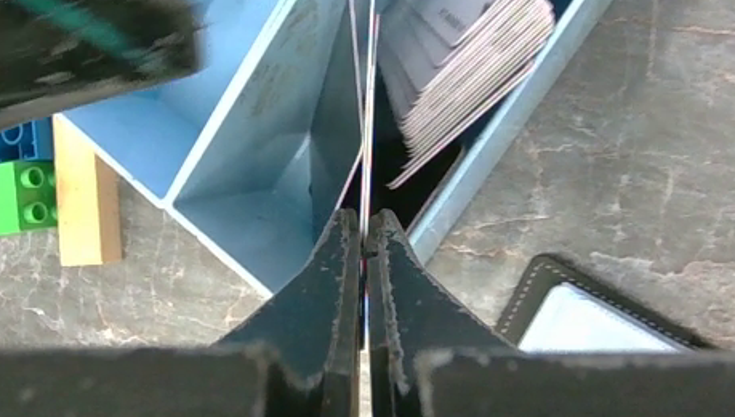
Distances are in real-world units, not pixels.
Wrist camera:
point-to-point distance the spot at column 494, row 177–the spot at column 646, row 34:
7 centimeters
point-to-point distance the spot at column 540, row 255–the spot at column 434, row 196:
7 centimeters
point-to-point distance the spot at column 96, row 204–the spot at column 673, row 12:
25 centimeters
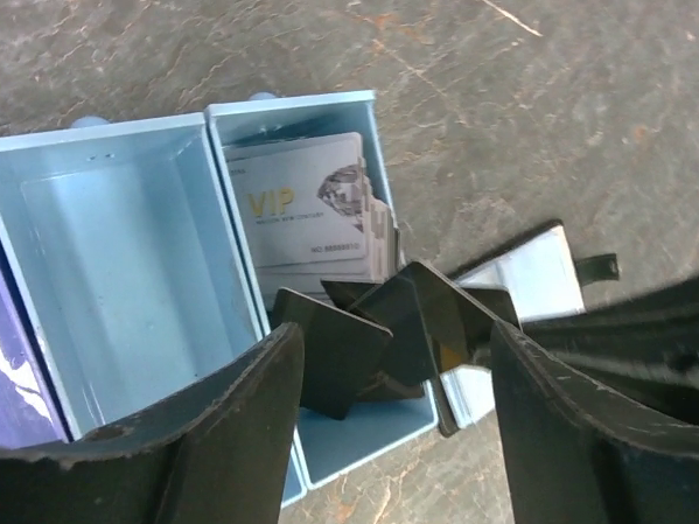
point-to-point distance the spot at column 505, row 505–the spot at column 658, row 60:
41 centimeters
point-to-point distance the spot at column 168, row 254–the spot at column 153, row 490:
22 centimeters
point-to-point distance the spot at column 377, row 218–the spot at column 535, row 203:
19 centimeters
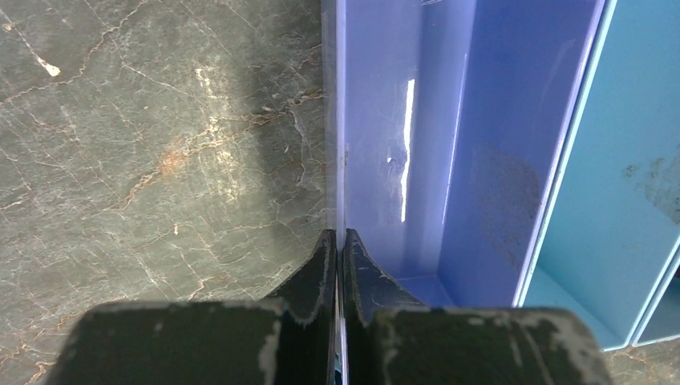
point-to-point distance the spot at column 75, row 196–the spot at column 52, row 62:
6 centimeters
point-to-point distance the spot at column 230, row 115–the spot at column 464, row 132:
11 centimeters
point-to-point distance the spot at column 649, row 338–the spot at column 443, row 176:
13 centimeters
